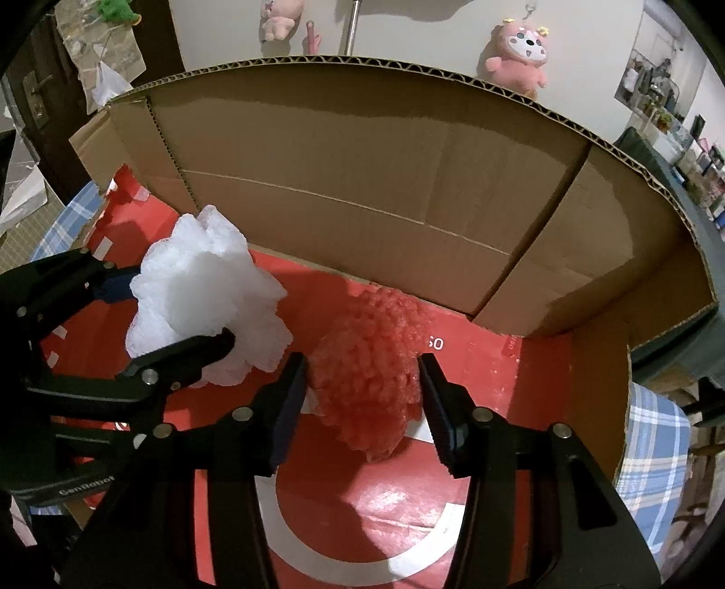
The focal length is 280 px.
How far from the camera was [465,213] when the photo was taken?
108 millimetres

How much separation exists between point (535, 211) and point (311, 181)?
0.328 ft

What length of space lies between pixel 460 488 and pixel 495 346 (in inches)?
3.68

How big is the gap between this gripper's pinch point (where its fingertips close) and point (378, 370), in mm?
22

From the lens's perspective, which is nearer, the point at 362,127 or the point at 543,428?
the point at 362,127

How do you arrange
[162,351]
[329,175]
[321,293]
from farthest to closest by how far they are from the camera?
[321,293]
[329,175]
[162,351]

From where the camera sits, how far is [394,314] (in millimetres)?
129

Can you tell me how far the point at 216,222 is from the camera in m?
0.122

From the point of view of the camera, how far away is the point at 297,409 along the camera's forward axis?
9.4 cm

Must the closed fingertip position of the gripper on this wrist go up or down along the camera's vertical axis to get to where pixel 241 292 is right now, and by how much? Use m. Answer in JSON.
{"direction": "up", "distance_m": 0.035}

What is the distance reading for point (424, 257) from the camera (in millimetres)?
142

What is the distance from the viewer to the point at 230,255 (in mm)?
116

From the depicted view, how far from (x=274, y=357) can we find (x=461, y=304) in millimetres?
113

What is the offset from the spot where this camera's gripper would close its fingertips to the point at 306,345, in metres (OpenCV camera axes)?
(-0.034, -0.002, 0.038)

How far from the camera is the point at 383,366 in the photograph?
10.9 centimetres

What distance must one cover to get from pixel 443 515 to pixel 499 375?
0.313 feet

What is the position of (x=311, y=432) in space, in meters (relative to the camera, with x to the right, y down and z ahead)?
(-0.028, 0.081, 0.142)

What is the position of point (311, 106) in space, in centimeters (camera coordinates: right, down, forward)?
(-1.9, -6.9, 8.9)

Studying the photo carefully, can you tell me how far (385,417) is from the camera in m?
0.106

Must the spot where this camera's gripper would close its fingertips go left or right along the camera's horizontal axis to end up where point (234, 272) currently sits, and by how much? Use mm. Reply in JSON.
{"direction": "left", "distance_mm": 56}

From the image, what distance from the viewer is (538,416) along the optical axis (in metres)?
0.132

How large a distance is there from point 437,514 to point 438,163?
180 mm

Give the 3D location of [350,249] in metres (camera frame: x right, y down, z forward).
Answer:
(-0.005, -0.023, 0.161)

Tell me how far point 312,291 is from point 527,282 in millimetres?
131

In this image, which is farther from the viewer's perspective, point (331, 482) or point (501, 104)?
point (331, 482)

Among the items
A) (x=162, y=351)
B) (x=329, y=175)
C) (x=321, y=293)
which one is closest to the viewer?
(x=162, y=351)

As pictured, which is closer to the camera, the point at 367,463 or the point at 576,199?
the point at 576,199
